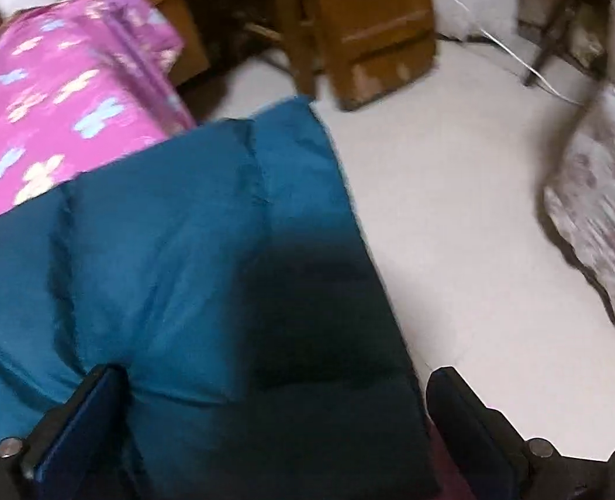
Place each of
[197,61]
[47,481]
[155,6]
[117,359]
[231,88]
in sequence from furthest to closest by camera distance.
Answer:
[231,88]
[197,61]
[155,6]
[117,359]
[47,481]

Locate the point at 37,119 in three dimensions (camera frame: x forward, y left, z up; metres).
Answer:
(0.226, 0.222, 0.114)

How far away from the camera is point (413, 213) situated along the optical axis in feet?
2.189

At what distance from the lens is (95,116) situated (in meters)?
0.201

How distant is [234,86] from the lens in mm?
948

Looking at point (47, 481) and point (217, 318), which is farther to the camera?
point (217, 318)

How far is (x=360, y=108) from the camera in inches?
33.05

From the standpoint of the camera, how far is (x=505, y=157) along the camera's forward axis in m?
0.709

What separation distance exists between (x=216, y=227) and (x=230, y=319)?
0.028m

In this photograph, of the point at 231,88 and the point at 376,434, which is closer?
the point at 376,434

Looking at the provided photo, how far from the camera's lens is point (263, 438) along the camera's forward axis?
0.081 meters

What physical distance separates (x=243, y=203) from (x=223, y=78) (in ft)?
3.400

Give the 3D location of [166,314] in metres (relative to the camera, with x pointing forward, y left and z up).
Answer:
(0.098, 0.040, -0.019)

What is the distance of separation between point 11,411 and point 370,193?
2.237 ft

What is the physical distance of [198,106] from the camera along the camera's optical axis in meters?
0.925

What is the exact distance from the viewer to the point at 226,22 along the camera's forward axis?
2.960 ft

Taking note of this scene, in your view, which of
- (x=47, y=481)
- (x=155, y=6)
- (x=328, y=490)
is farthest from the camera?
(x=155, y=6)

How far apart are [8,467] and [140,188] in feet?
0.323

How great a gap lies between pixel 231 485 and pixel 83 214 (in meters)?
0.107

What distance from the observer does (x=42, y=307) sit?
0.311 ft

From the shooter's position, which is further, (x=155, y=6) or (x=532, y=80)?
(x=532, y=80)

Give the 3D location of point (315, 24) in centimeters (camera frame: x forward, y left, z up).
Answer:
(66.0, -2.8, 47.7)

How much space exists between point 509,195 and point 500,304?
9.63 inches
